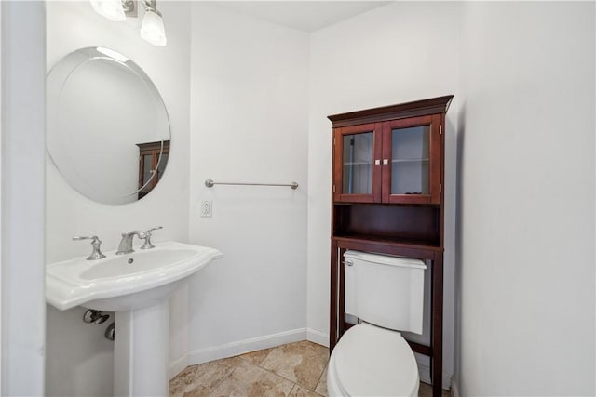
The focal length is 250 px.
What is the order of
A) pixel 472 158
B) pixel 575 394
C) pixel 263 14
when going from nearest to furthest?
1. pixel 575 394
2. pixel 472 158
3. pixel 263 14

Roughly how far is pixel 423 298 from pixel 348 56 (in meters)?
1.69

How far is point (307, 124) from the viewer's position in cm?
194

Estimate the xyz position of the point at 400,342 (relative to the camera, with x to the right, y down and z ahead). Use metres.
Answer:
(0.50, 0.69, 1.18)

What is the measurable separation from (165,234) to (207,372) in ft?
3.02

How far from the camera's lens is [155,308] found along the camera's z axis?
42.3 inches

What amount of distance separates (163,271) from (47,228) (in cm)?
55

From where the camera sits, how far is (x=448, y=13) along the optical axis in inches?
57.9

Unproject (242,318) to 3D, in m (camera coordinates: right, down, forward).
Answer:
(-0.40, 0.86, 1.76)

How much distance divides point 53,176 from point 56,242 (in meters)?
0.28

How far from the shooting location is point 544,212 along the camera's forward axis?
1.66ft

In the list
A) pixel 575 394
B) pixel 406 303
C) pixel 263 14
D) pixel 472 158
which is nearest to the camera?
pixel 575 394

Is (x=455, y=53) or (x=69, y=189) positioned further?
(x=455, y=53)

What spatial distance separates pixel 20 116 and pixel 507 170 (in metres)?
1.05

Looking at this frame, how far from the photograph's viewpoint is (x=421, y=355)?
5.01 feet

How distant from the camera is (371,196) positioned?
1.45 metres

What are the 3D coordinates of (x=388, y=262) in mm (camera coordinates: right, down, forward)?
(507, 359, 1369)

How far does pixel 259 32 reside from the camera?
179cm

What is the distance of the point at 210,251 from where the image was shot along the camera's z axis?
1277mm

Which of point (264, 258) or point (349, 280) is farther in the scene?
point (264, 258)

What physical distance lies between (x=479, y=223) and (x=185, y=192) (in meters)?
1.56

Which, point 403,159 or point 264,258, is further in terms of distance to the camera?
point 264,258

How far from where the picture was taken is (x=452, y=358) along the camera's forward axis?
1.45 m
